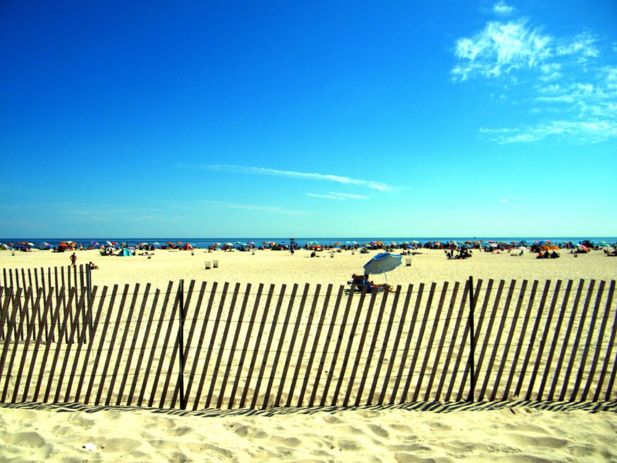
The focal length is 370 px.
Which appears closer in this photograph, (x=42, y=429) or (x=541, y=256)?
(x=42, y=429)

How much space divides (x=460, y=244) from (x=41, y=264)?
2132 inches

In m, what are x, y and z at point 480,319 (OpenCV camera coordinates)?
(2.20, 1.13, 4.78)

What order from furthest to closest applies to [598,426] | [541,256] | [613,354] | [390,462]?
[541,256] > [613,354] > [598,426] > [390,462]

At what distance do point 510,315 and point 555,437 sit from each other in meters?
6.95

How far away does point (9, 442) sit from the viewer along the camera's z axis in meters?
3.49

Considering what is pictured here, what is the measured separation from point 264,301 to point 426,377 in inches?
271

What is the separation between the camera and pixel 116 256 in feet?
134

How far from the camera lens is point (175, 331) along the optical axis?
10.6m

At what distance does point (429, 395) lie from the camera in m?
4.73

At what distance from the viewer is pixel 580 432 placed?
3755 millimetres

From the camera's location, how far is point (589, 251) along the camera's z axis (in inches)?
1736

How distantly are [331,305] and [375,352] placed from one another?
17.0 ft

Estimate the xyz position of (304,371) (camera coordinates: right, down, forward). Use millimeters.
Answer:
(-71, 2253, 5970)

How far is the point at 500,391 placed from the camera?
16.3ft

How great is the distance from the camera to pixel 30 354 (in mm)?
6869

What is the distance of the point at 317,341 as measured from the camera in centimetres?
448

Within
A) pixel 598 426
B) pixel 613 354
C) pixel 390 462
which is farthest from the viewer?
pixel 613 354

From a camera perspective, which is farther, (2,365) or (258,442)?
(2,365)

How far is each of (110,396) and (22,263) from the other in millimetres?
33252

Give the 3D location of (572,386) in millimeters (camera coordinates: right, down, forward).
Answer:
(3668, 2155, 5177)

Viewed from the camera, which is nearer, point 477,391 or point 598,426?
point 598,426

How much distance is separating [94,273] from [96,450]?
21.2 meters
